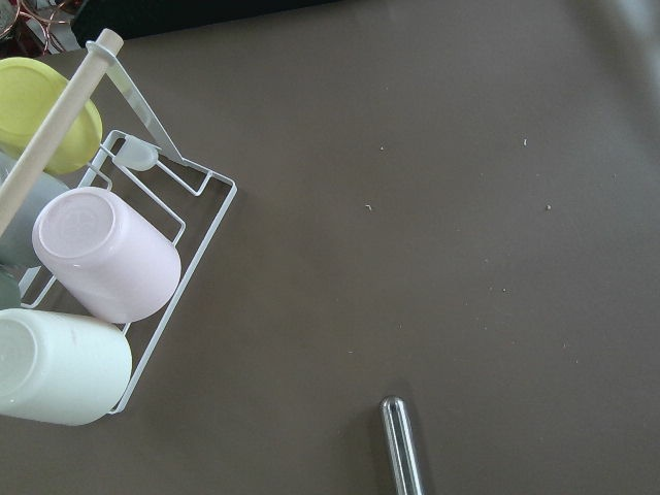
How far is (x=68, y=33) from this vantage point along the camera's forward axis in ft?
1.831

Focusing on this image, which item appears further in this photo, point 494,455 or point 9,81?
point 494,455

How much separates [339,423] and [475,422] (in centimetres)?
12.1

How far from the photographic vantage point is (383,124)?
49.0 centimetres

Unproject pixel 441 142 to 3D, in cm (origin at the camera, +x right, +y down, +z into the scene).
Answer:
(11.3, -10.9, 48.7)

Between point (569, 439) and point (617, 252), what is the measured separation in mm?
184

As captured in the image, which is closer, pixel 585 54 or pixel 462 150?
pixel 462 150

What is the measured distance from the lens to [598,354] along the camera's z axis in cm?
44.2

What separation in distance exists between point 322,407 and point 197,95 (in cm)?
33.1

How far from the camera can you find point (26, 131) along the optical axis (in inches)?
12.21

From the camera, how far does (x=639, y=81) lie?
20.16 inches

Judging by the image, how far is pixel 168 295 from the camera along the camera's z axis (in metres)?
0.349

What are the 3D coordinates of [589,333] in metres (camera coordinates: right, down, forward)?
(0.241, 0.078, 0.446)

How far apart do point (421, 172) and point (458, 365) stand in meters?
0.189

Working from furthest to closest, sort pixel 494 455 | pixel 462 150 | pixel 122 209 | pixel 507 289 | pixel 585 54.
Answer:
pixel 585 54 > pixel 462 150 > pixel 507 289 > pixel 494 455 > pixel 122 209

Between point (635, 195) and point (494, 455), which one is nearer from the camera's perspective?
point (494, 455)

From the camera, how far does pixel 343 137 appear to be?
0.485m

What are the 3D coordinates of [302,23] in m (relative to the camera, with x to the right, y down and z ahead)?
(-0.030, -0.244, 0.515)

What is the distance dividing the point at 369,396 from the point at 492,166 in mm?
256

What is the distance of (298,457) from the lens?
16.23 inches

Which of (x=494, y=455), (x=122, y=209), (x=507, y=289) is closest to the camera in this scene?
(x=122, y=209)

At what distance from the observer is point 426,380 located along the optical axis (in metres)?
0.432

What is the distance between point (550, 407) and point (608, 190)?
224mm
